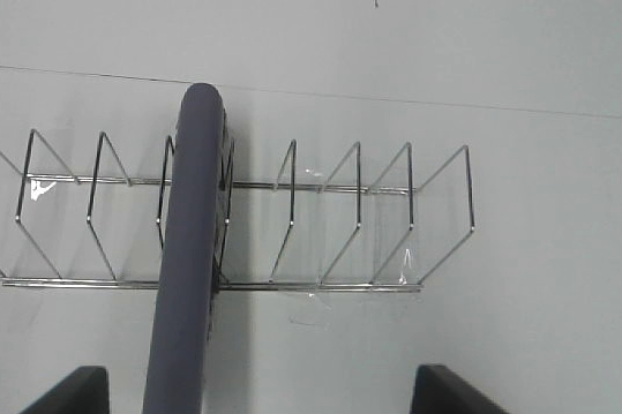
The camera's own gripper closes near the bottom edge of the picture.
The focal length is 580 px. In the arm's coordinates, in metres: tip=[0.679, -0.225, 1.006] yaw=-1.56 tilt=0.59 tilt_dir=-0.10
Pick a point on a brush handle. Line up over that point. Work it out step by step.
Brush handle: pixel (185, 324)
Where the gripper would land: (218, 393)
Offset right in the picture: about -0.021 m
Offset up in the picture: about 0.034 m
Picture right, in the arm's axes = (cos(yaw), sin(yaw)) = (cos(-1.56), sin(-1.56)) = (0.011, -1.000)
Picture up, in the arm's axes = (-sin(yaw), cos(yaw)) = (1.000, 0.011)
Move = offset right * picture right + offset up * picture up = -0.021 * (0.011, -1.000) + 0.034 * (1.000, 0.011) = (0.034, 0.021) m
Target = tip + move = (0.679, -0.225) + (0.034, 0.021) = (0.713, -0.204) m
Distance to move = sqrt(0.034^2 + 0.021^2) = 0.040 m
Lined up to begin with (within 0.02 m)? 0.040 >= 0.02, so no
